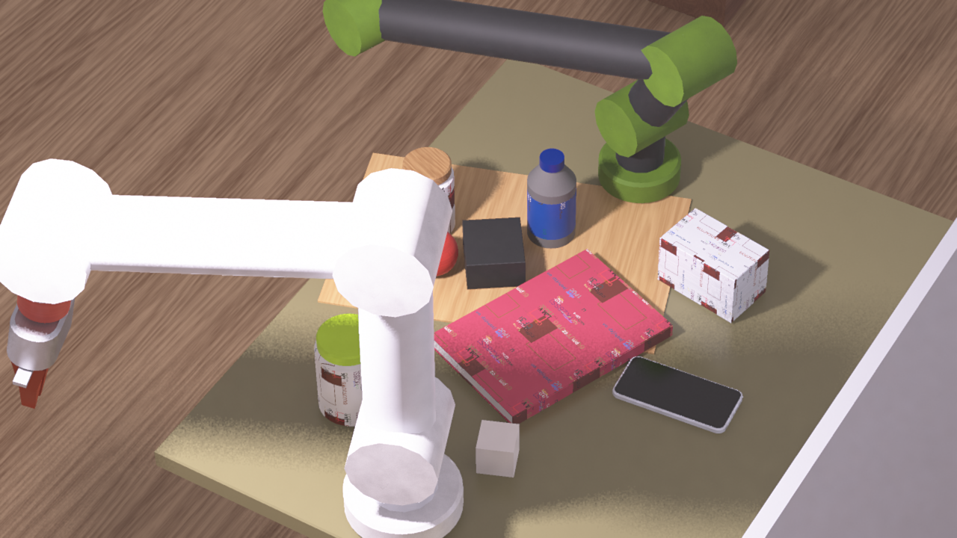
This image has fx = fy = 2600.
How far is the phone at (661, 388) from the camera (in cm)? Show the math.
Physical span ≈ 14.1 cm
Edges: (621, 375), (734, 414)
Apparent span = √((734 - 621)² + (414 - 375)²) = 120 px
Depth = focal length × physical span / apparent span = 2600 × 14.1 / 120 = 305.5 cm
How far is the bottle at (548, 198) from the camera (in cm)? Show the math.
Physical span ≈ 5.9 cm
Edges: (527, 198), (576, 198)
Apparent span = 576 - 527 = 49 px
Depth = focal length × physical span / apparent span = 2600 × 5.9 / 49 = 313.1 cm
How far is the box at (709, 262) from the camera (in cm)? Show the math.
Physical span ≈ 14.0 cm
Edges: (663, 235), (762, 294)
Apparent span = √((762 - 663)² + (294 - 235)²) = 115 px
Depth = focal length × physical span / apparent span = 2600 × 14.0 / 115 = 316.5 cm
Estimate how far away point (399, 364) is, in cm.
269.4
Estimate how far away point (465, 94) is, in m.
4.597
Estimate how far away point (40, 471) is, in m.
3.992
